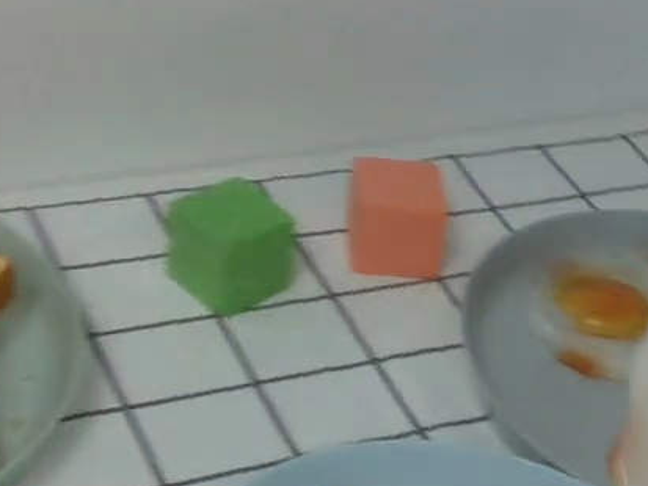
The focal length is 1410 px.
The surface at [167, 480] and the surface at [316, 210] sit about 19 centimetres from each other.
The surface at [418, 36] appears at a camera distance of 65 centimetres.
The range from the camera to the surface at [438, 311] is 60 centimetres.
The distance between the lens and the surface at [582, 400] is 56 centimetres.
